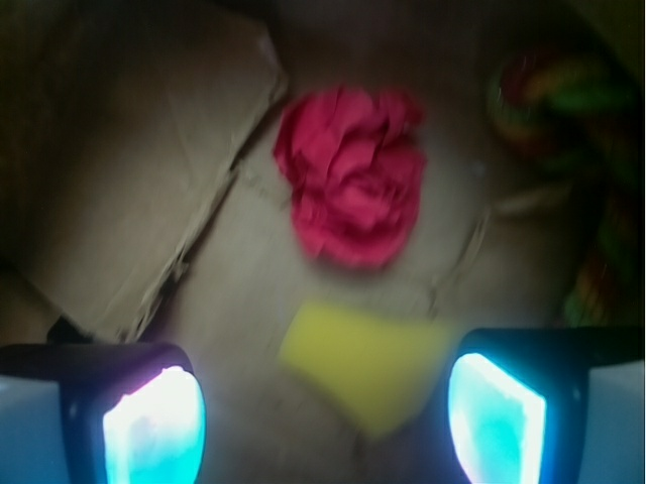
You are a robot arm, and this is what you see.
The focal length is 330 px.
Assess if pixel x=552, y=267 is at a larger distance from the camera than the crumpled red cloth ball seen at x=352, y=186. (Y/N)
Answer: Y
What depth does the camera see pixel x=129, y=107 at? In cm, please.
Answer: 15.0 cm
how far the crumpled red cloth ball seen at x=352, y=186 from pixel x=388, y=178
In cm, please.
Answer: 1.3 cm
